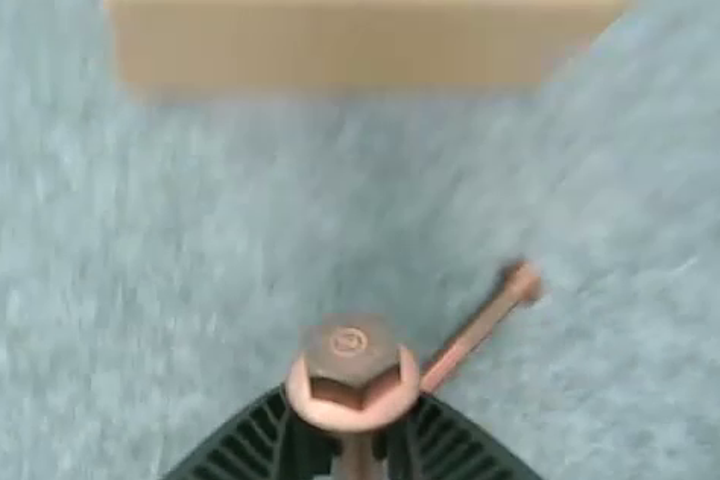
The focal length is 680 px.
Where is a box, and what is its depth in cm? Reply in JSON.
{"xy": [224, 2], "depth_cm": 21.6}
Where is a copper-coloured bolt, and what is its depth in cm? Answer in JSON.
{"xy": [353, 382], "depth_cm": 10.7}
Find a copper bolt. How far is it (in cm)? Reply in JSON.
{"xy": [521, 287], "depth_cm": 28.4}
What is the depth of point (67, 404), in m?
0.24
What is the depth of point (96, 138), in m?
0.26
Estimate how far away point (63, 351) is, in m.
0.24
